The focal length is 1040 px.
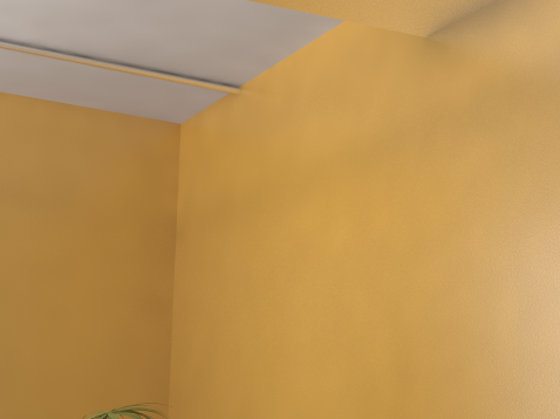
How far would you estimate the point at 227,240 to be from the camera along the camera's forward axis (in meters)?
8.02

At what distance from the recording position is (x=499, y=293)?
17.4ft

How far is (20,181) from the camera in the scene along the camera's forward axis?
8.28 metres

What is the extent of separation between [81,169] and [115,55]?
135 centimetres

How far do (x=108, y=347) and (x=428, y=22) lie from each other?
3.93 meters

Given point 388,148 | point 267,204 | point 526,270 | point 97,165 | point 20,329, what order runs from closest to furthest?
point 526,270, point 388,148, point 267,204, point 20,329, point 97,165

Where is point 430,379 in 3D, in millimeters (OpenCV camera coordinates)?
(806, 921, 5666)

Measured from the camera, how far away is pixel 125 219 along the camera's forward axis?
868cm

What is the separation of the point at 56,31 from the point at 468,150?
9.97ft

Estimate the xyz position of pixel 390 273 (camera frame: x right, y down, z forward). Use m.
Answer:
(0.64, 0.37, 6.12)

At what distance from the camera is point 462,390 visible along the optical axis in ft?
17.8

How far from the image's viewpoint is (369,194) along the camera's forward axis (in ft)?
21.1

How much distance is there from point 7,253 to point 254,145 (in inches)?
84.8

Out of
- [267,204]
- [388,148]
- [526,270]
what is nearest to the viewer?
[526,270]

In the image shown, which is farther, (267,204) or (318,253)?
(267,204)

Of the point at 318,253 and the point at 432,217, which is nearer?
the point at 432,217

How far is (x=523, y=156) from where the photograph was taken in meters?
5.31

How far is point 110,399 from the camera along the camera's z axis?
8.32 meters

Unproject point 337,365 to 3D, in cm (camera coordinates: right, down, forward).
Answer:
(36, 97, 646)

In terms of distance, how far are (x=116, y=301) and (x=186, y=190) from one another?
3.69 feet

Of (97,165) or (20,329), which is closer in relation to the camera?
(20,329)

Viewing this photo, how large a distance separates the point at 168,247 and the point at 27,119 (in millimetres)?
1591

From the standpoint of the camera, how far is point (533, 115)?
530 centimetres
